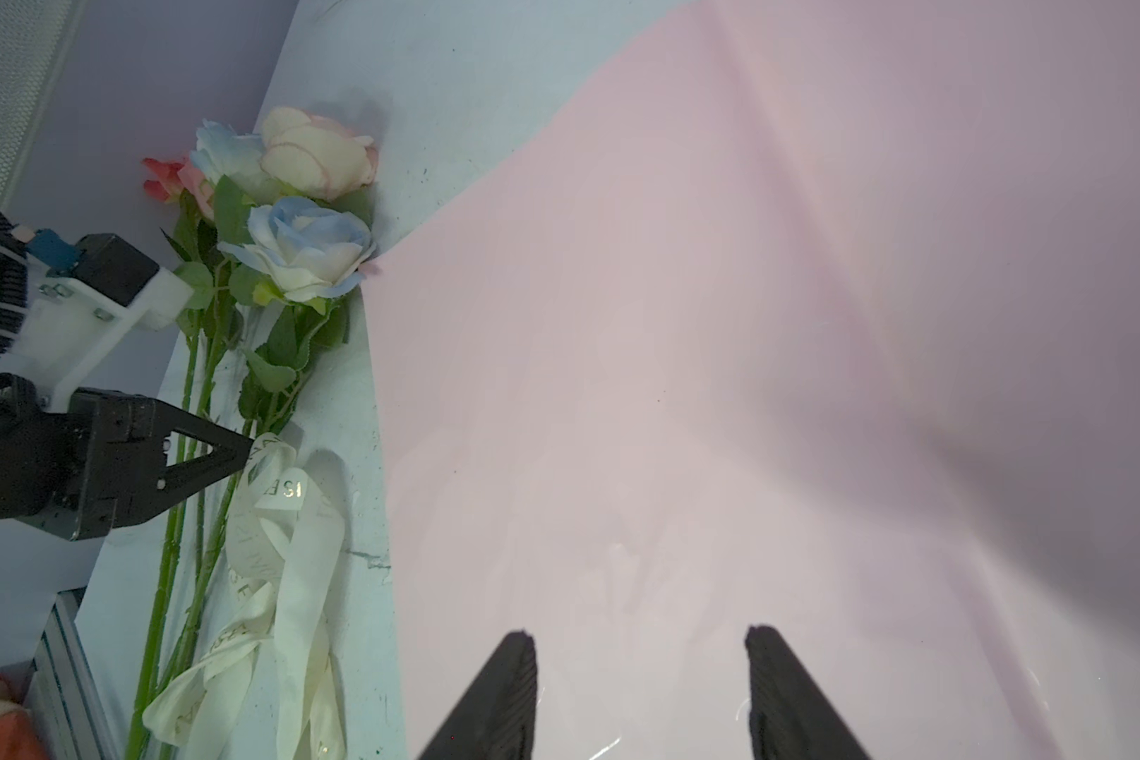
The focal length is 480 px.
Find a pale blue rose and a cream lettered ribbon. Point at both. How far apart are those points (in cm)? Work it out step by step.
Pale blue rose: at (310, 246), depth ≈ 29.0 cm
Cream lettered ribbon: at (283, 538), depth ≈ 29.5 cm
Difference across the image ≈ 16.9 cm
Depth difference = 29.5 - 29.0 = 0.5 cm
Straight-line distance = √(difference across the image² + depth difference²) = √(16.9² + 0.5²) = 16.9 cm
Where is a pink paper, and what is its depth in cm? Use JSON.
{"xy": [857, 164], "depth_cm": 18.2}
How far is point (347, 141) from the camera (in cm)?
32.8
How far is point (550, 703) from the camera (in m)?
0.20
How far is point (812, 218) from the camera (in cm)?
18.6
